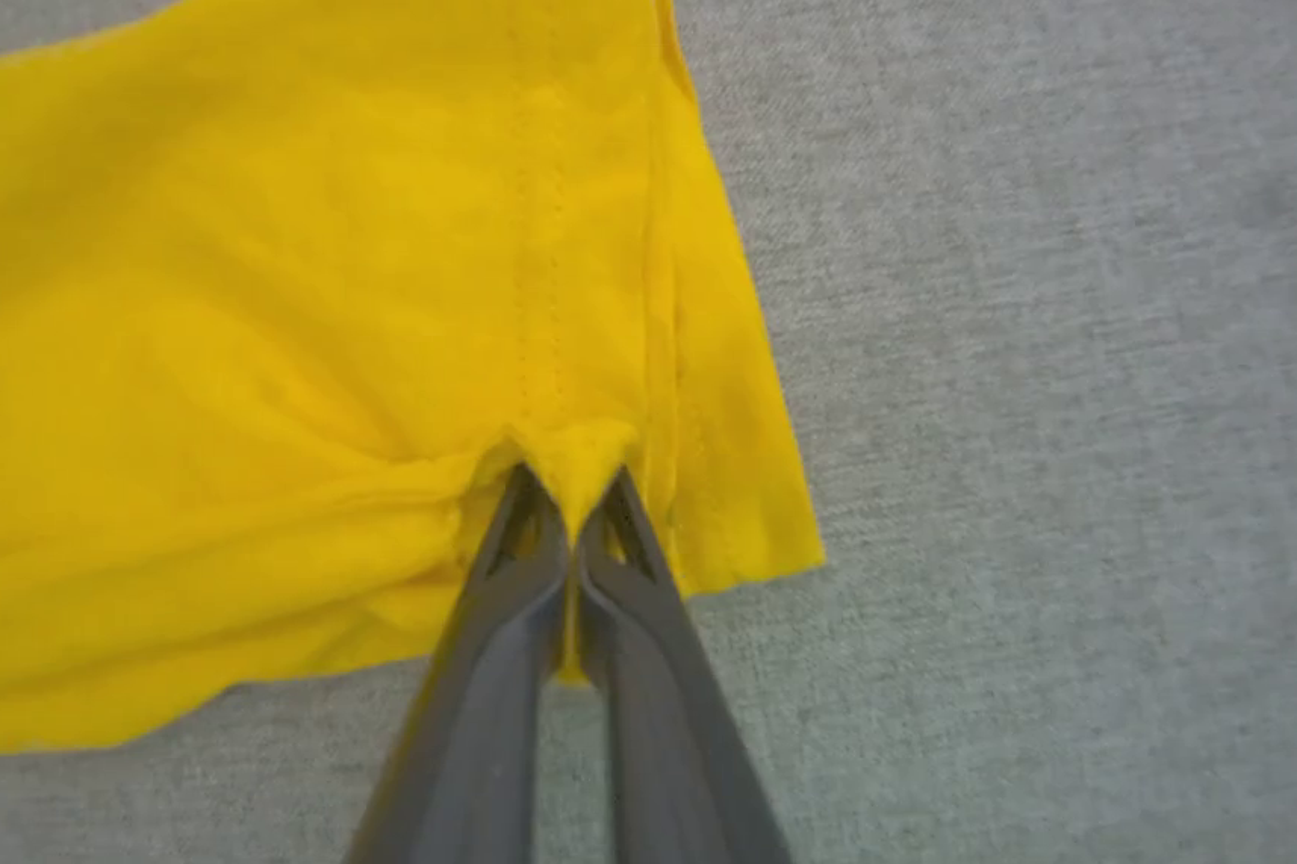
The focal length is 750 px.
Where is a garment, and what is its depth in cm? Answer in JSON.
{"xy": [253, 351], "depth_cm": 11.7}
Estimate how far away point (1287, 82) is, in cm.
10.5
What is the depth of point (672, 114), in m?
0.111
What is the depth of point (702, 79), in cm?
11.3
